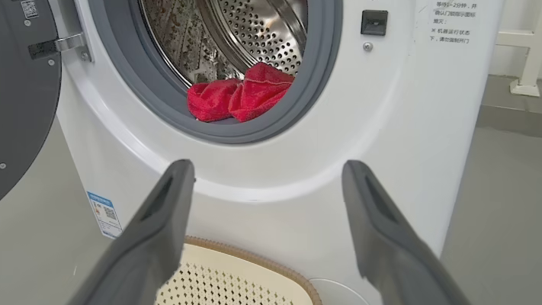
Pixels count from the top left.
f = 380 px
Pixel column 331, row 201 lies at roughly 43 centimeters from the camera.
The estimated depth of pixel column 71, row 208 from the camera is 84 centimeters.
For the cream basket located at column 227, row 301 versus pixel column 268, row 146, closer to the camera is pixel column 268, row 146.
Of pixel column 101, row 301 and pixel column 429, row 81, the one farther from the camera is pixel column 429, row 81.
